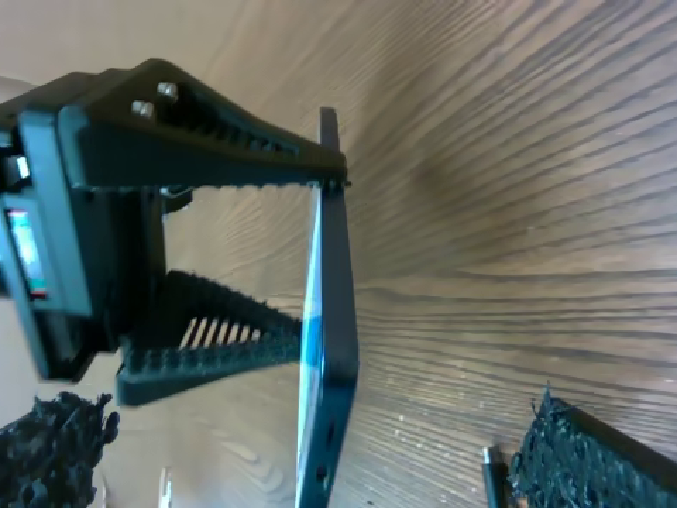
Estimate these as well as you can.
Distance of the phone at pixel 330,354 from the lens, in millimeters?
Approximately 87 mm.
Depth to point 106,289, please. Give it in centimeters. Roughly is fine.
Roughly 15 cm from the viewpoint.
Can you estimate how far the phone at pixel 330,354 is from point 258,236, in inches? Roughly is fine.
Just about 16 in.
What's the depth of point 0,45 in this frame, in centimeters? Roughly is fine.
Point 0,45 sits about 64 cm away.
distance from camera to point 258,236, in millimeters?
That's 488 mm.
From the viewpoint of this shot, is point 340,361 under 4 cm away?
no
